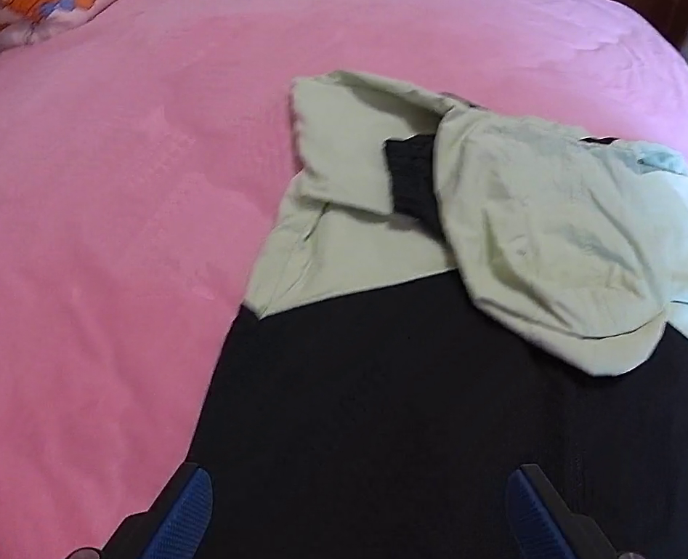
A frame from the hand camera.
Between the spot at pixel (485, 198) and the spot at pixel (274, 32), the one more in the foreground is the spot at pixel (485, 198).
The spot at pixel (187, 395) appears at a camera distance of 32cm.
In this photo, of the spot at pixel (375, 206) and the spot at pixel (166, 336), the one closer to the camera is the spot at pixel (166, 336).
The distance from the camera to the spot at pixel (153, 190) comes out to 45cm.
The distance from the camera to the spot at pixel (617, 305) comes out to 36cm.
